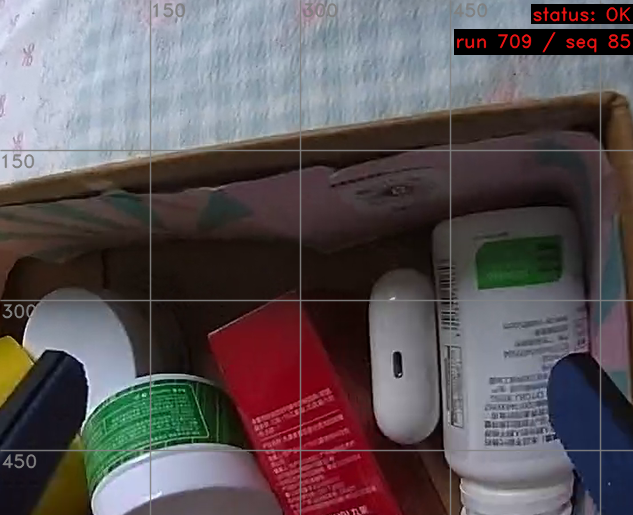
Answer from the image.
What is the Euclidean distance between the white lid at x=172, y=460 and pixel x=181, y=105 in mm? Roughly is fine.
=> Just about 166mm.
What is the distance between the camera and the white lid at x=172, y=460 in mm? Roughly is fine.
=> Its depth is about 167mm.
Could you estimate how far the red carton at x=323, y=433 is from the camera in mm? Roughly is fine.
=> Close to 175mm.
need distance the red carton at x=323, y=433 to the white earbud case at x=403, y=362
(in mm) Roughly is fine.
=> Roughly 37mm in a straight line.
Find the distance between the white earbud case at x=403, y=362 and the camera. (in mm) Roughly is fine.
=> It's 166mm away.
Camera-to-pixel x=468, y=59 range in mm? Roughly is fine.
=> I'd estimate 205mm.
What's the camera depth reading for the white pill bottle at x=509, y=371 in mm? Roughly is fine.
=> The depth is 148mm.
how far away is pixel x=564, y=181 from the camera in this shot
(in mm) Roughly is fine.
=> About 138mm from the camera.
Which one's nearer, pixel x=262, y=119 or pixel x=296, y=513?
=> It's pixel x=296, y=513.
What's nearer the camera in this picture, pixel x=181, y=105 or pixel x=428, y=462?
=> Closer: pixel x=428, y=462
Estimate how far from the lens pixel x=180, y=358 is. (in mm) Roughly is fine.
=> The depth is 233mm.
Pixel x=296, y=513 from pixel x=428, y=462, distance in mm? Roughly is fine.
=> It comes to 51mm.
